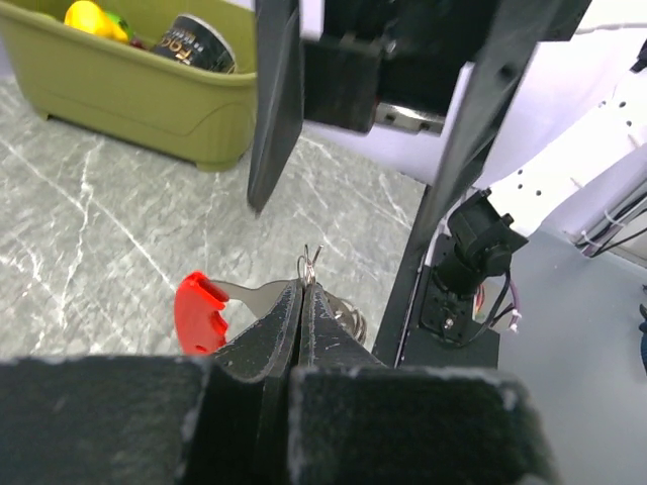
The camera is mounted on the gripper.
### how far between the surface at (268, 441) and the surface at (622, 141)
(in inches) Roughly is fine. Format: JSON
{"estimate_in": 18}

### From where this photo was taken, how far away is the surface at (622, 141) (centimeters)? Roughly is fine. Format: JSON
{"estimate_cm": 39}

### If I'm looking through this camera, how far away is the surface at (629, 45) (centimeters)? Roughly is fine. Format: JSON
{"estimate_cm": 58}

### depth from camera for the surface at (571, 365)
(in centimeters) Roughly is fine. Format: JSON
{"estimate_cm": 54}

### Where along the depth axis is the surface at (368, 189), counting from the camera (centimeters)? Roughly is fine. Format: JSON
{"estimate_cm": 70}

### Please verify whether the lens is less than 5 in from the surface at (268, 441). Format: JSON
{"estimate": true}

